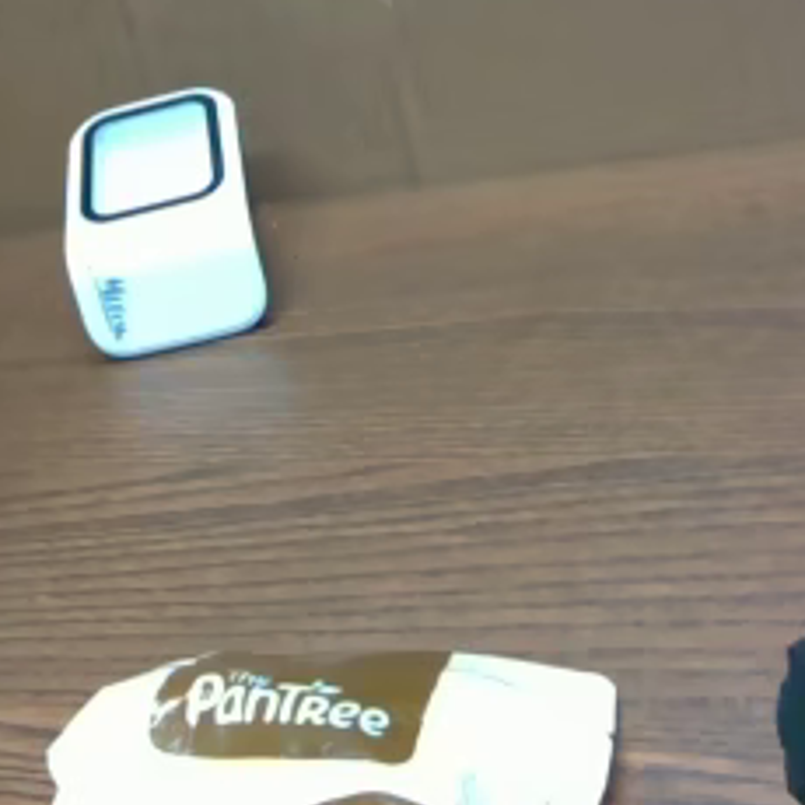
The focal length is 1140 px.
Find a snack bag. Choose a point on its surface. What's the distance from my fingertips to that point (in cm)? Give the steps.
Where the fingertips would meet: at (239, 675), depth ≈ 9.5 cm
Snack bag: at (397, 771), depth ≈ 26.0 cm
Ahead = object depth - fingertip depth = 26.0 - 9.5 = 16.5 cm
Right of the fingertips ≈ 3.6 cm
Down from the fingertips ≈ 8.3 cm
Distance = √(ahead² + right² + down²) = √(16.5² + 3.6² + 8.3²) = 18.8 cm
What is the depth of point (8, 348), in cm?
59.4
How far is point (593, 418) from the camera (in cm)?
41.6
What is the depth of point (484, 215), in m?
0.59
